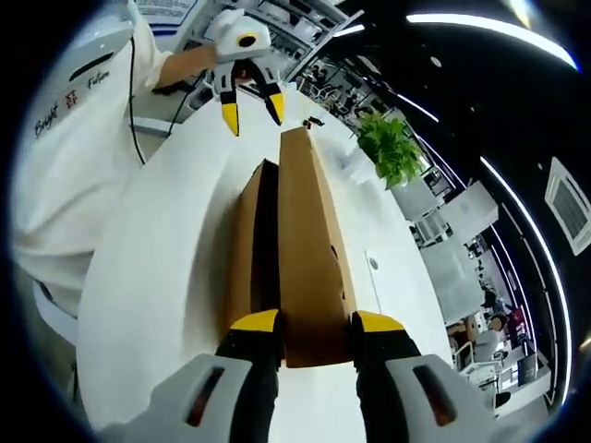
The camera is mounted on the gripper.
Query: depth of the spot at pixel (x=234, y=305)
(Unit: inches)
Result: approx. 8.1 in
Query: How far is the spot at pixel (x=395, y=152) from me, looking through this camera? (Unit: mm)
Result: approx. 689 mm
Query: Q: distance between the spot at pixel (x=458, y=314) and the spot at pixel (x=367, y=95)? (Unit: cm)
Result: approx. 560.4 cm
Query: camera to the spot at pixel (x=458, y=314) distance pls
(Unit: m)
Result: approx. 1.699 m
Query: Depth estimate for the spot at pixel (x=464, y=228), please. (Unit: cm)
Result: approx. 416.7 cm
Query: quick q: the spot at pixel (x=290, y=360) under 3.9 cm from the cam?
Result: no
